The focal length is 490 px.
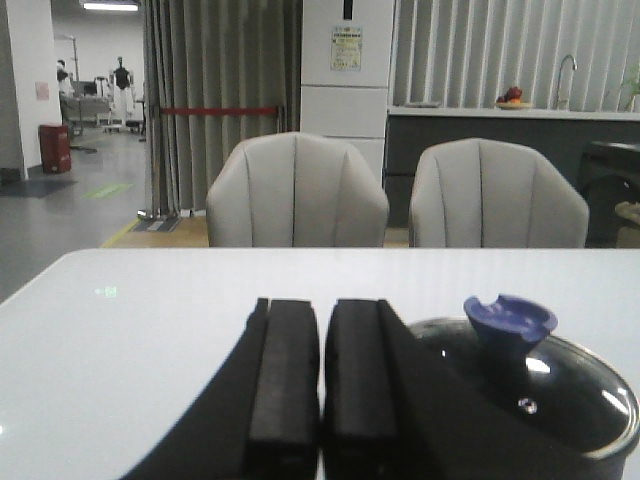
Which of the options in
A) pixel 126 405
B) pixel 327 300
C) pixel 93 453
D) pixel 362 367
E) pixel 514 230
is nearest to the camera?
pixel 362 367

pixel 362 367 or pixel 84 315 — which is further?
pixel 84 315

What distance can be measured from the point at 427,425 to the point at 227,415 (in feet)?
0.094

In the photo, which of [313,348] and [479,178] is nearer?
[313,348]

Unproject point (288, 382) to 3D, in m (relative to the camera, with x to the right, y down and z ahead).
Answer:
(-0.006, 0.028, 0.085)

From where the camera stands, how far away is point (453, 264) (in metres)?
0.853

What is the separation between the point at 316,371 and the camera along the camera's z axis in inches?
3.53

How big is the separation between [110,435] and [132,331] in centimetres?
18.8

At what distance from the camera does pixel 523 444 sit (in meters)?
0.067

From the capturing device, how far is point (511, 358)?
13.34 inches

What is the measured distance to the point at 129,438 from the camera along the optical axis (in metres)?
0.410

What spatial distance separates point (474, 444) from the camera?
0.215ft

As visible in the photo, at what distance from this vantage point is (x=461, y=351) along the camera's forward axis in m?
0.411

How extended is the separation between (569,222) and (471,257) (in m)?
0.548

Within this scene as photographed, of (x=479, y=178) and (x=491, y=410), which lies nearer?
(x=491, y=410)

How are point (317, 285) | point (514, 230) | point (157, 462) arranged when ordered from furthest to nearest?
point (514, 230)
point (317, 285)
point (157, 462)

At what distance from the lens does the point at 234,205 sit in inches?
50.54

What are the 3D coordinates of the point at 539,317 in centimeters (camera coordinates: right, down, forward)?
(15.3, 7.0, 34.6)

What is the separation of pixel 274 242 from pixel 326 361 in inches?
50.29

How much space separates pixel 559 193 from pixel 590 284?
1.946ft

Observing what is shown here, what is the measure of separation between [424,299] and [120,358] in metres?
0.408

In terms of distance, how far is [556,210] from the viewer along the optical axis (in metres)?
1.315

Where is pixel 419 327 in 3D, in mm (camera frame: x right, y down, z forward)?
(86, 95, 426)
